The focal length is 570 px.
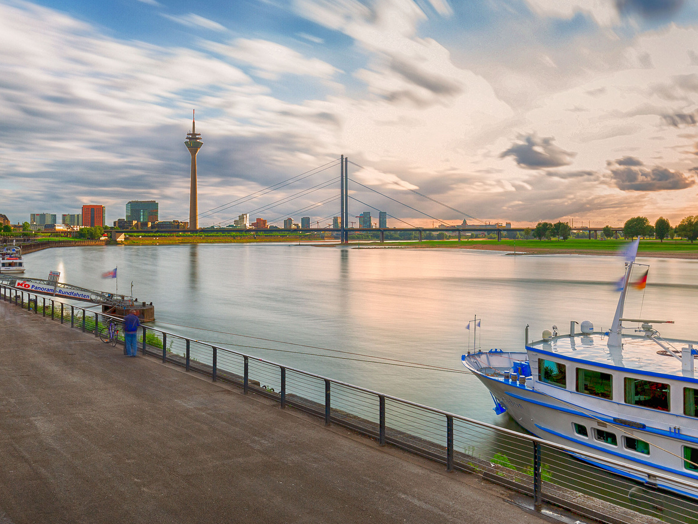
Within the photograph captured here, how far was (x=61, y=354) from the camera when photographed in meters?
16.6

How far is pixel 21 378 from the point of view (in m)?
13.6

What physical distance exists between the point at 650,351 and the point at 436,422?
23.5 feet

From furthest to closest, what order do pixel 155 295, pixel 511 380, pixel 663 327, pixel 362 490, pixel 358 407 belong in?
pixel 155 295
pixel 663 327
pixel 358 407
pixel 511 380
pixel 362 490

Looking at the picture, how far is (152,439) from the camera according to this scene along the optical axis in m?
9.60

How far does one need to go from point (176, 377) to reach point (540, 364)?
33.2ft

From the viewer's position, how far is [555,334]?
59.7 ft

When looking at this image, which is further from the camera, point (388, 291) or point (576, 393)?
point (388, 291)

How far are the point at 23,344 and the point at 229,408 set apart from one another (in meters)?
10.4

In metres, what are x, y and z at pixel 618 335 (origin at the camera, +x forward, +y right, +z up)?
(16.74, 7.72, -2.11)

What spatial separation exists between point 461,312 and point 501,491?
44.2 m

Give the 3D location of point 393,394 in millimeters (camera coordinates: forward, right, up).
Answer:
(24304, 1834, -5531)

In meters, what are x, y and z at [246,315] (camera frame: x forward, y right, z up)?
(48.82, -8.83, -4.54)

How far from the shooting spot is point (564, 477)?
13972 mm

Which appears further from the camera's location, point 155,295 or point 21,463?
point 155,295

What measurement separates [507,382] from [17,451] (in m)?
13.3

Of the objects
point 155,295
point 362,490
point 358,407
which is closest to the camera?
point 362,490

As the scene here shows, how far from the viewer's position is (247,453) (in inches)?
357

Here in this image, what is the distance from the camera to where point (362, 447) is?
941cm

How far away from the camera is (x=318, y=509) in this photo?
7225 mm

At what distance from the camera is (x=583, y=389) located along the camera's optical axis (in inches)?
610

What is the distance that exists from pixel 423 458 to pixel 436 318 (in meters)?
39.3
